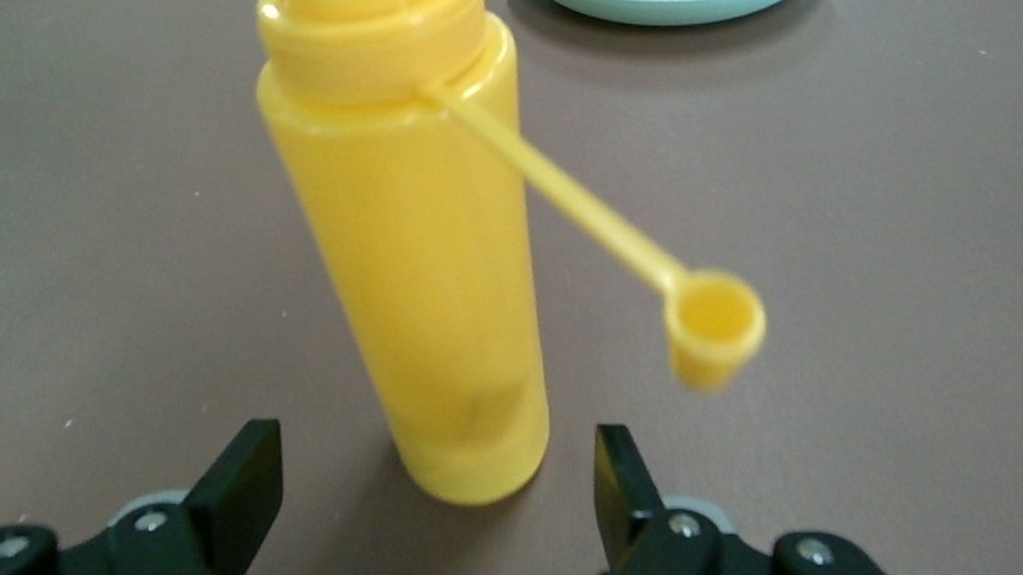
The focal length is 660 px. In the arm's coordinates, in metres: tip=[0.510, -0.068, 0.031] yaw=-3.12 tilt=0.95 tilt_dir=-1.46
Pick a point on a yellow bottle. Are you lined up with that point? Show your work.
Yellow bottle: at (374, 19)
Going straight down, the gripper lands at: (442, 447)
Error right in the picture ≈ 0.008 m (measured in the arm's xy plane; from this camera angle, the point appears left of the landing spot)
Error up in the picture ≈ 0.011 m
Picture right, in the arm's axes = (cos(yaw), sin(yaw)) = (cos(-3.12), sin(-3.12)) = (-1.000, -0.022)
Picture up, in the arm's axes = (-sin(yaw), cos(yaw)) = (0.022, -1.000)
Move = error right × picture right + error up × picture up = 0.008 × (-1.000, -0.022) + 0.011 × (0.022, -1.000) = (-0.008, -0.011) m
New position = tip + move = (0.510, -0.068) + (-0.008, -0.011) = (0.502, -0.079) m
Distance to move = √((-0.008)² + (-0.011)²) = 0.014 m
Lined up (within 0.02 m)? 0.014 < 0.02, so yes
